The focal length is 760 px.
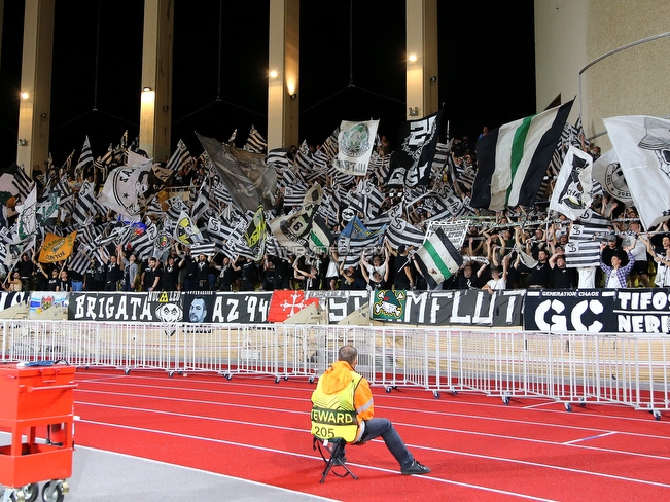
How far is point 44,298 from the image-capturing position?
2029 centimetres

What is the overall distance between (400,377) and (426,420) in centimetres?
430

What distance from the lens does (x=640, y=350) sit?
11547 millimetres

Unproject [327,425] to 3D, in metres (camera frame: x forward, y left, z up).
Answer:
(6.95, 0.07, -1.60)

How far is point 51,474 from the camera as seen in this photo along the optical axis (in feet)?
18.9

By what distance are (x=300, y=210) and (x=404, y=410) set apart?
386 inches

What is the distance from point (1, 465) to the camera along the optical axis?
5.59 m

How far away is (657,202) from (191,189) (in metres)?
14.9

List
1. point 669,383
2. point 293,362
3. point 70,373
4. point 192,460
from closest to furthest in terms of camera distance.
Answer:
point 70,373 < point 192,460 < point 669,383 < point 293,362

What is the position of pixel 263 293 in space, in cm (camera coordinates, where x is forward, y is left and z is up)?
(1777, 167, -100)

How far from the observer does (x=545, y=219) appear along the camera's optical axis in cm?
1732

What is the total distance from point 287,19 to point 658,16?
14.1 metres

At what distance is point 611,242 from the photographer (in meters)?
15.1

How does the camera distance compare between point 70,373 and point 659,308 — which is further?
point 659,308

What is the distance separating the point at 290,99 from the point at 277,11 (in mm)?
3267

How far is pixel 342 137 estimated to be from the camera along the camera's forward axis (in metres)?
20.2

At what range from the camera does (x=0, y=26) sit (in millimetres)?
29837

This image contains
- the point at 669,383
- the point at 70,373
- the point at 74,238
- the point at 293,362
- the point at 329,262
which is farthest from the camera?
the point at 74,238

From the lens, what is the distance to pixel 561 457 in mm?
7837

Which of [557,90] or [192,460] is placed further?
[557,90]

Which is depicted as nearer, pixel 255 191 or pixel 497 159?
pixel 497 159

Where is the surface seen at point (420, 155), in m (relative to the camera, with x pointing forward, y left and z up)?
(18.91, -2.12, 2.37)

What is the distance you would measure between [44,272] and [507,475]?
19.8 metres
